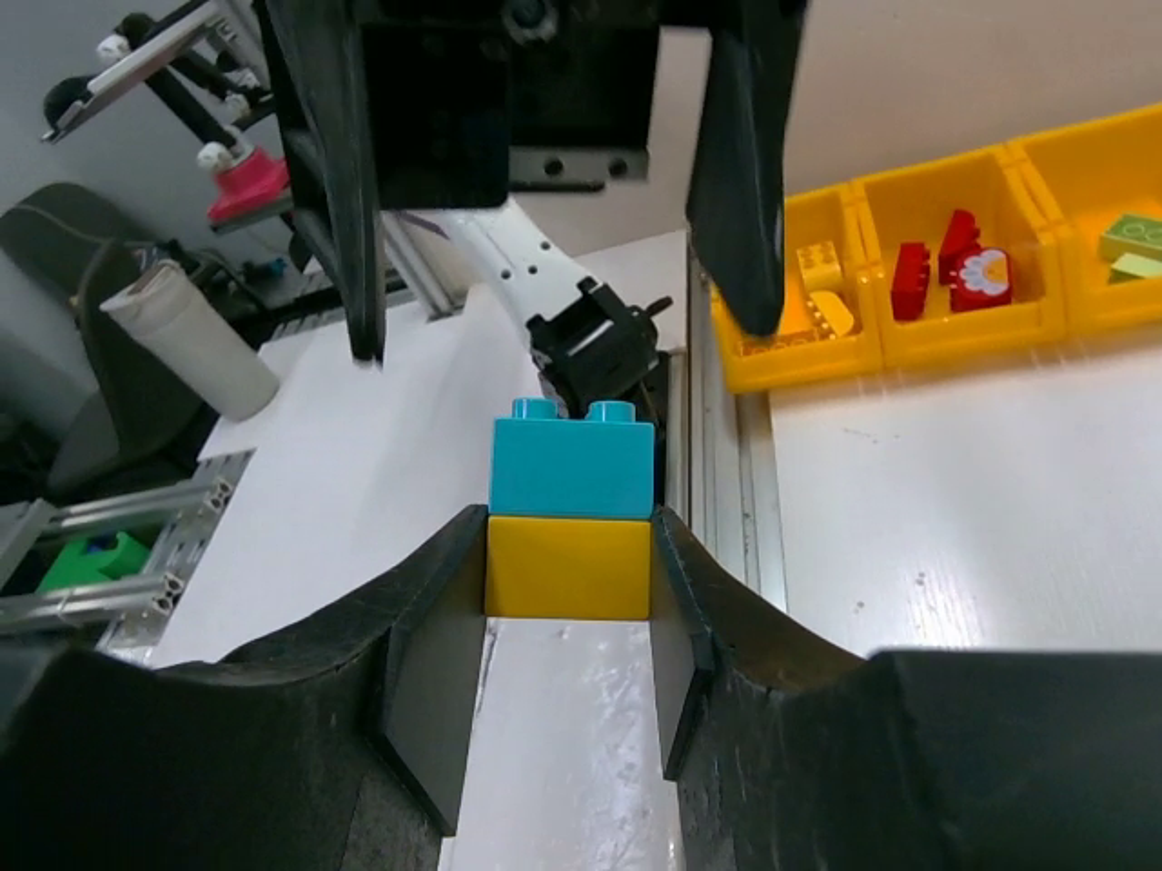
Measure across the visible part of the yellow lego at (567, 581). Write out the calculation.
Physical size ≈ 1.8 cm
Edge pixels: (566, 618), (569, 520)
Size in pixels = √((569 − 566)² + (618 − 520)²) = 98 px
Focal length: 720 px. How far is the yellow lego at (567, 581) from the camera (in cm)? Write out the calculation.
Depth = focal length × physical size / size in pixels = 720 × 1.8 / 98 = 13.2 cm
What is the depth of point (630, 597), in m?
0.13
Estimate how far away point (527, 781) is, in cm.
44.6
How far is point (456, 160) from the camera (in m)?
0.20
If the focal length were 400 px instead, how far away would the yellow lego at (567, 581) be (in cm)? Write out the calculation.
Depth = focal length × physical size / size in pixels = 400 × 1.8 / 98 = 7.3 cm
